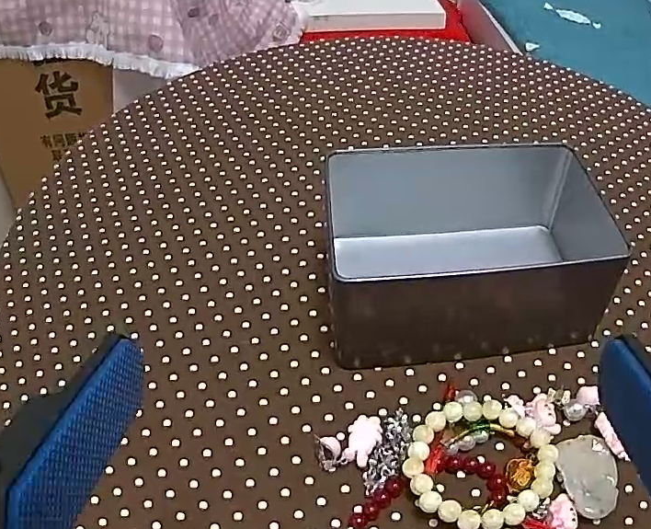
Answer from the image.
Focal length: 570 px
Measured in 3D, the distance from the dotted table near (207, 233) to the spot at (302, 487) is 17.8 cm.
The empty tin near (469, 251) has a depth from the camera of 33.5 cm.
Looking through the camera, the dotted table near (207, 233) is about 35.6 cm away.
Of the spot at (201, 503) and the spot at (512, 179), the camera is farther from the spot at (512, 179).
